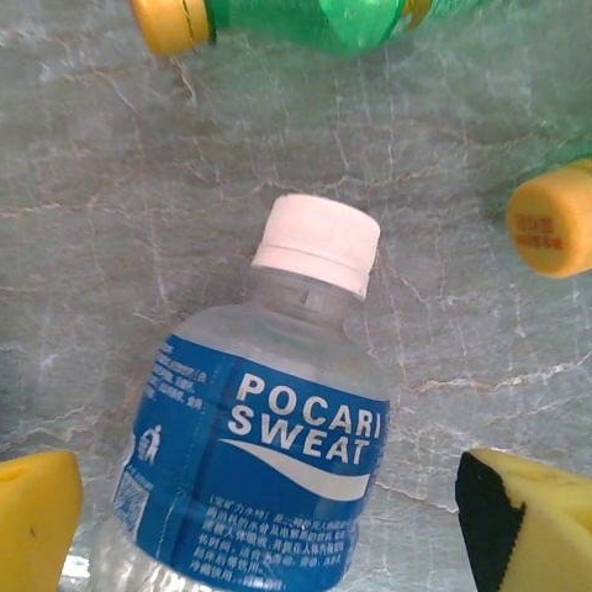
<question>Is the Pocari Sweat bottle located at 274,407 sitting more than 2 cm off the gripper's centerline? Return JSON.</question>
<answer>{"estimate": false}</answer>
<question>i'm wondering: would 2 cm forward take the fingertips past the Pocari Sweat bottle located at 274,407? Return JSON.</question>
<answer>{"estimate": true}</answer>
